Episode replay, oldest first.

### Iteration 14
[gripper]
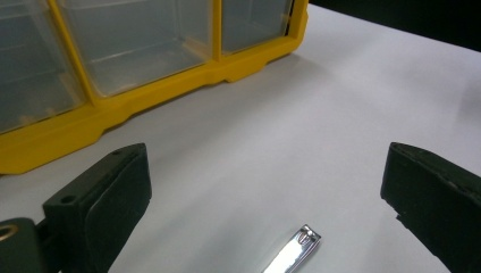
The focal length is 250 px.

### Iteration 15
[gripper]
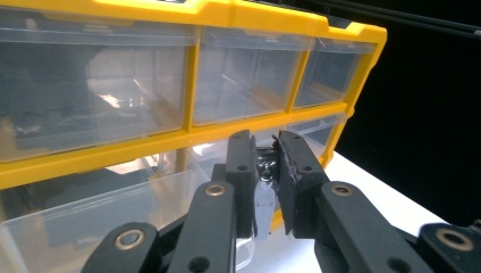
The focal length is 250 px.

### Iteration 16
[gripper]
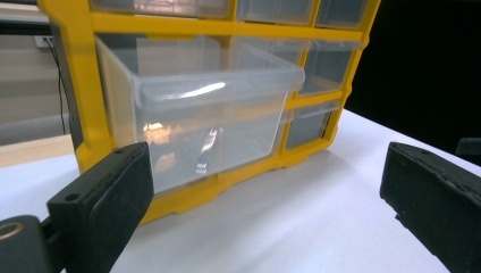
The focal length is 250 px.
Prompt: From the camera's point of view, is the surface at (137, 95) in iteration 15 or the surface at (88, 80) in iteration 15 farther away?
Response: The surface at (137, 95) in iteration 15 is further away.

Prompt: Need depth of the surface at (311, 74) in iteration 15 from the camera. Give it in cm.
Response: I'd estimate 26.3 centimeters.

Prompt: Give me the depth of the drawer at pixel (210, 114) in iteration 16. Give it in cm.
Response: It's 16.6 centimeters away.

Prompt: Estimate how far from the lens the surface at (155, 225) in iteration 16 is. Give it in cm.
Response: Depth: 27.7 centimeters.

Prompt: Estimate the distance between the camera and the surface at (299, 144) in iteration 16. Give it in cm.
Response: It's about 42.5 centimeters away.

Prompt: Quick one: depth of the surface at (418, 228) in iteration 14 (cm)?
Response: The depth is 7.5 centimeters.

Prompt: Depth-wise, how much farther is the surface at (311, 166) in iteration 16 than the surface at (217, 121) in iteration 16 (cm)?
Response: The surface at (311, 166) in iteration 16 sits 25.0 centimeters further back.

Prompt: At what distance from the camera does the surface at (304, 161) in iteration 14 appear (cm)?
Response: 19.2 centimeters, roughly.

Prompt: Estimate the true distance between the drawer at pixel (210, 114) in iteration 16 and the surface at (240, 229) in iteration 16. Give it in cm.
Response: I'd say 17.7 centimeters.

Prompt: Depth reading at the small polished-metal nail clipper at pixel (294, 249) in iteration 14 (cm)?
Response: Looks like 13.7 centimeters.

